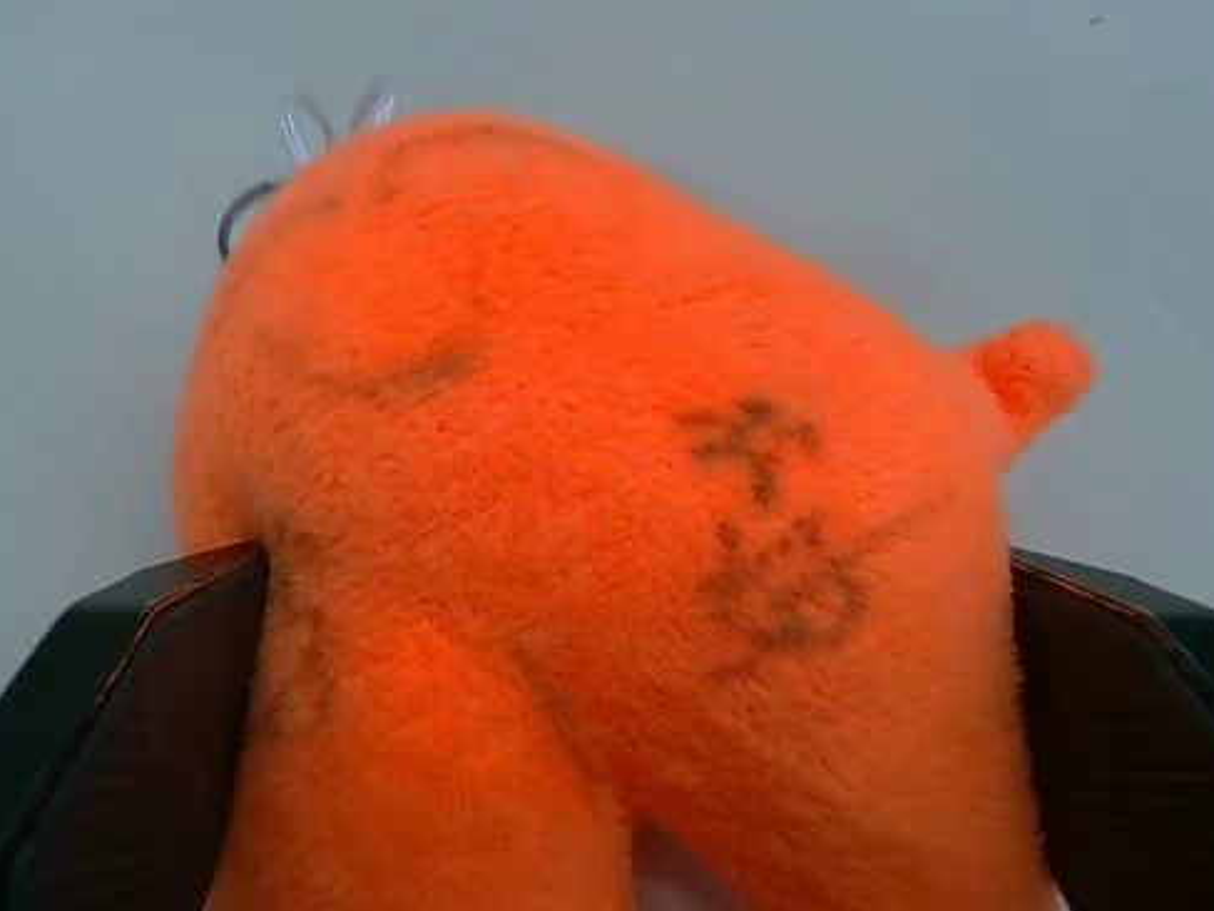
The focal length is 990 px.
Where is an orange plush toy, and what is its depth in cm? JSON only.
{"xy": [598, 596], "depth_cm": 7.8}
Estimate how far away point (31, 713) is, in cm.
6.3
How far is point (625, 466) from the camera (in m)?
0.080
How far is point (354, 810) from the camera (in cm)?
8.0
